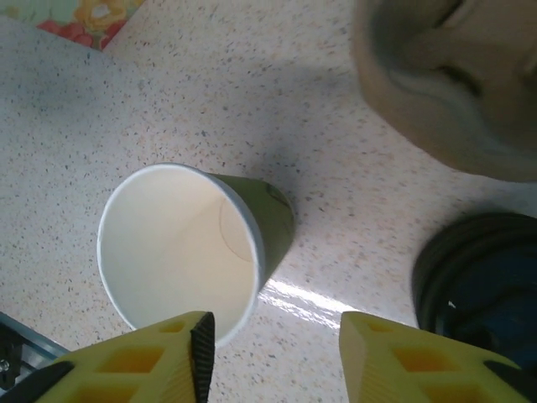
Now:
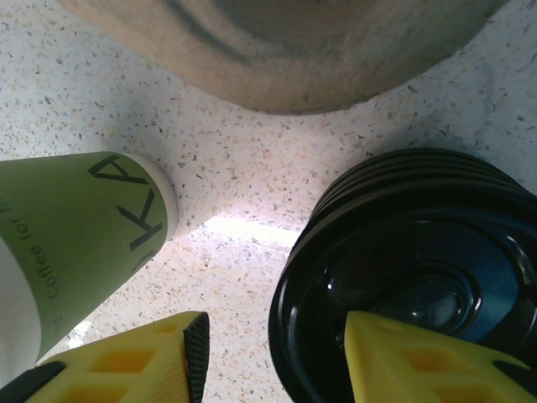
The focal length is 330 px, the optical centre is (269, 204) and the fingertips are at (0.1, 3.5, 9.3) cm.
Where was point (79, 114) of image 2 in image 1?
[228, 148]
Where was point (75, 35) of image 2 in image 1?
[246, 93]
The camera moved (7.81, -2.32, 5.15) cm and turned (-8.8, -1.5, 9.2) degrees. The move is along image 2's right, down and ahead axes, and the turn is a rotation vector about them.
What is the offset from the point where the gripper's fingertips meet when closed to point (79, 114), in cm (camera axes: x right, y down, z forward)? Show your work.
In image 1: (228, 148)
Lens distortion: small
With the camera's turn undone = (228, 148) rotated by (8.8, 1.5, -9.2) degrees = (222, 102)
Parallax in x = 222 - 79 = 143 px
Pixels from centre = 222 - 269 = -47 px
Depth = (focal length × move right - pixels from centre × move ahead) / parallax = (330 × 7.81 - (-47) × 5.15) / 143 = (2577.3 - (-242.05)) / 143 = 2819.35 / 143 = 19.7 cm
Right of the camera ≈ -11.5 cm
Down from the camera ≈ -5.5 cm
Offset = (right, down, depth) - fingertips = (-11.5, -5.5, 19.7) - (0.1, 3.5, 9.3) = (-11.6, -9.0, 10.4) cm
Is that point where the fingertips would close? no
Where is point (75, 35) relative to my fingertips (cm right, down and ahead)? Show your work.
In image 1: (246, 93)
Lens distortion: small
With the camera's turn undone = (246, 93) rotated by (8.8, 1.5, -9.2) degrees = (231, 38)
Parallax in x = 231 - 75 = 156 px
Pixels from centre = 231 - 269 = -38 px
Depth = (focal length × move right - pixels from centre × move ahead) / parallax = (330 × 7.81 - (-38) × 5.15) / 156 = (2577.3 - (-195.7)) / 156 = 2773 / 156 = 17.8 cm
Right of the camera ≈ -10.6 cm
Down from the camera ≈ -9.3 cm
Offset = (right, down, depth) - fingertips = (-10.6, -9.3, 17.8) - (0.1, 3.5, 9.3) = (-10.7, -12.8, 8.5) cm
Is that point where the fingertips would close? no
